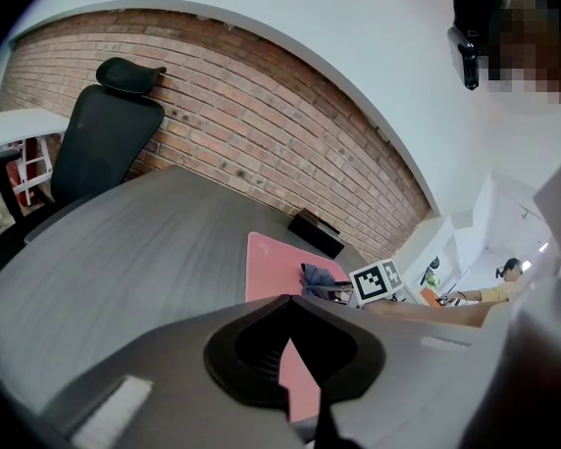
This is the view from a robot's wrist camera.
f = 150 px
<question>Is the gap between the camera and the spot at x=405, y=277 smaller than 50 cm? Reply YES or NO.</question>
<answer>NO.</answer>
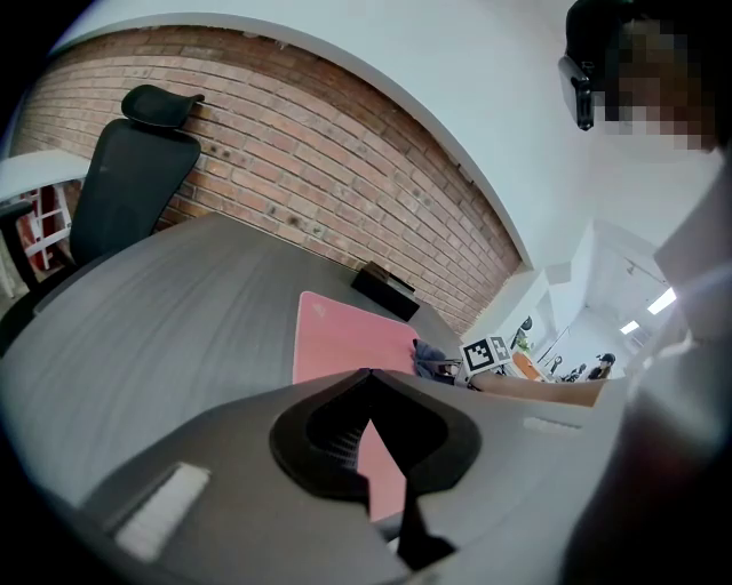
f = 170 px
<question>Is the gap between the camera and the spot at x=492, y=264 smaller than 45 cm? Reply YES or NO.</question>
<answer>NO.</answer>
